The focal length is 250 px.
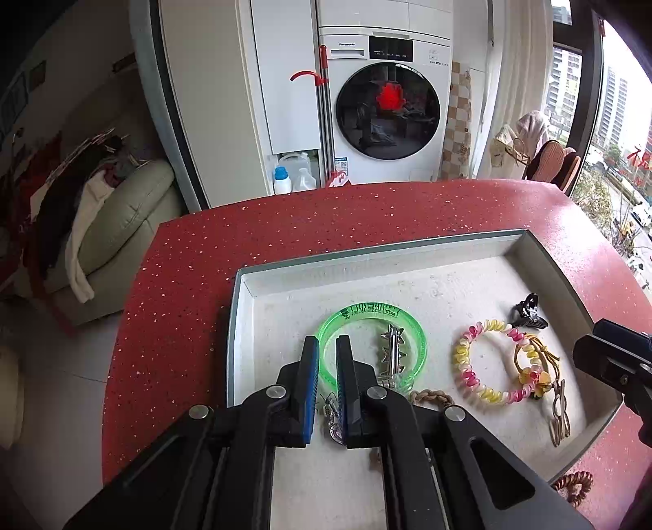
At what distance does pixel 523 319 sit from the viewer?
160 mm

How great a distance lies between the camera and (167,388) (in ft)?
0.53

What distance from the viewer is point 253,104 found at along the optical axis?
2.136 feet

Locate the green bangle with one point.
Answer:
(373,314)

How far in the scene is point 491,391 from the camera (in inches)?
5.14

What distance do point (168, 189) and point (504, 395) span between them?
3.478 ft

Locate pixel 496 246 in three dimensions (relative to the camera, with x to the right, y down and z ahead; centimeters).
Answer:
(17.0, -3.3, 21.4)

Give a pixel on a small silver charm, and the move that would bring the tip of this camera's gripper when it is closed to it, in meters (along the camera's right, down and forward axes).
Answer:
(332, 424), offset (0.003, 0.054, 0.004)

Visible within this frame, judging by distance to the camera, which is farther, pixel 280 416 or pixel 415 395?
pixel 415 395

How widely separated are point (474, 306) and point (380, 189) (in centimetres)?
20.4

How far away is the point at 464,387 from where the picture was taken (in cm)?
14.5

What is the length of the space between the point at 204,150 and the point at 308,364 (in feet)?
3.00

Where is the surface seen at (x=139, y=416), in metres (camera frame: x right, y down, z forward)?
(-0.158, 0.115, 0.142)

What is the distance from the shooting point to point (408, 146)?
105.6cm

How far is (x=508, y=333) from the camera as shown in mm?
154

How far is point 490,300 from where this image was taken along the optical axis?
19.1 cm

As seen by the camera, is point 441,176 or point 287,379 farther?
point 441,176

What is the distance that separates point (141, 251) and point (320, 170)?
31.87 inches

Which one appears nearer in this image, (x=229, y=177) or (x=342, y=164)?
(x=229, y=177)
